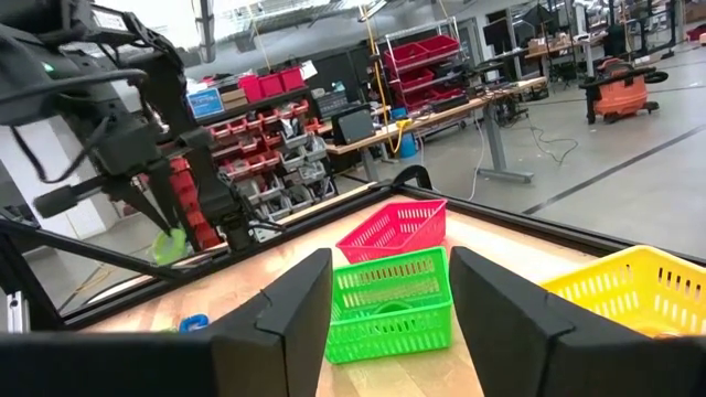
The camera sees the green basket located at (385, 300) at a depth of 17 inches.
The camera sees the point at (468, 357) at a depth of 13 inches.
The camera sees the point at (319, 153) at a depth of 92 inches.
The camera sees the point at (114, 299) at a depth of 28 inches.
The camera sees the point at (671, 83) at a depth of 158 inches.
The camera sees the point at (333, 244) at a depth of 26 inches.
